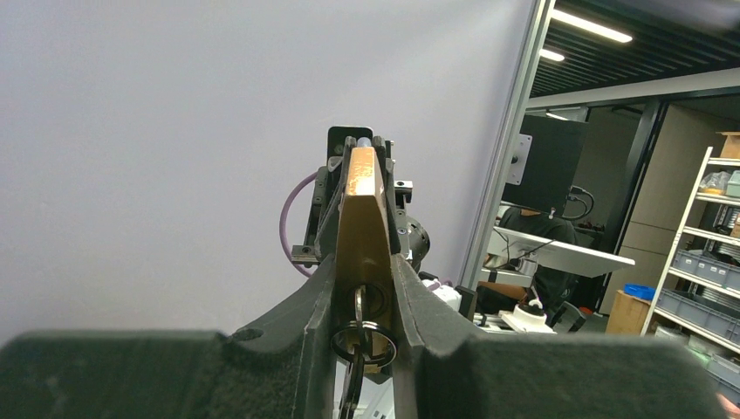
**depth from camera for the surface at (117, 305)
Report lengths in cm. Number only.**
66.6

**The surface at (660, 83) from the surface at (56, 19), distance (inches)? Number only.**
213.8

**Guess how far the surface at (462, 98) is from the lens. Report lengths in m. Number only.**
0.724

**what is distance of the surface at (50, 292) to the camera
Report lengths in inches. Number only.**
25.2

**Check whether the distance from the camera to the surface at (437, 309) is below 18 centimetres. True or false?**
True.

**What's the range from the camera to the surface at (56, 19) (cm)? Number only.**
56.9

